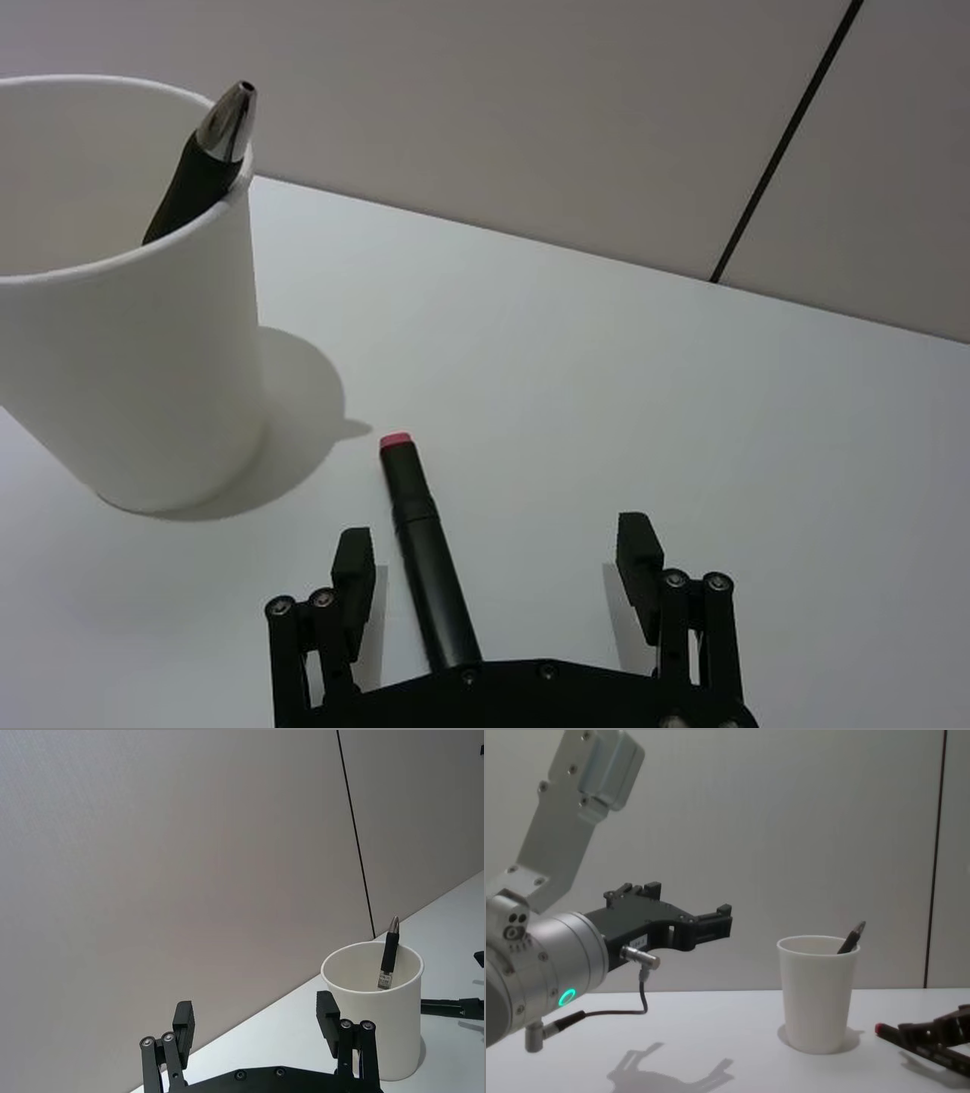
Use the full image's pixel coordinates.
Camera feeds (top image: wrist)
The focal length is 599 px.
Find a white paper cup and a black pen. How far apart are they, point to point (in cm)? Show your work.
White paper cup: at (129, 304), depth ≈ 12.7 cm
Black pen: at (416, 553), depth ≈ 19.2 cm
Difference across the image ≈ 9.2 cm
Depth difference = 19.2 − 12.7 = 6.5 cm
Distance = √(difference across the image² + depth difference²) = √(9.2² + 6.5²) = 11.3 cm
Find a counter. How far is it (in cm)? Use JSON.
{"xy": [728, 441], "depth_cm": 25.4}
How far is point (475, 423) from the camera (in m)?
0.245
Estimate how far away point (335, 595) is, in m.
0.144
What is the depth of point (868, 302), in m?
0.310
